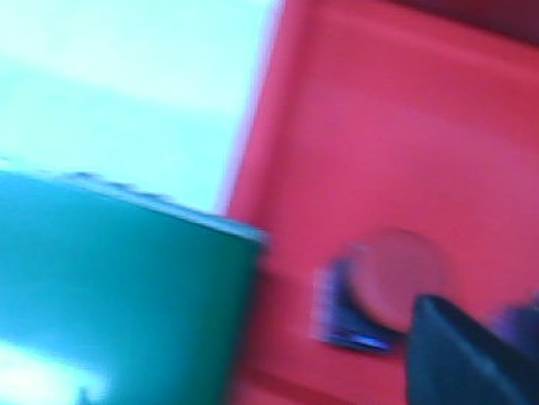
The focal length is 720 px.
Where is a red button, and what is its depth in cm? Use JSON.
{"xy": [397, 266], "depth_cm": 26.7}
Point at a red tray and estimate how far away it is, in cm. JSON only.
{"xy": [426, 122], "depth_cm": 37.2}
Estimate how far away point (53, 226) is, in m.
0.271
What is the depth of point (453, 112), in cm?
37.5
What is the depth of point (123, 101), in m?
0.365
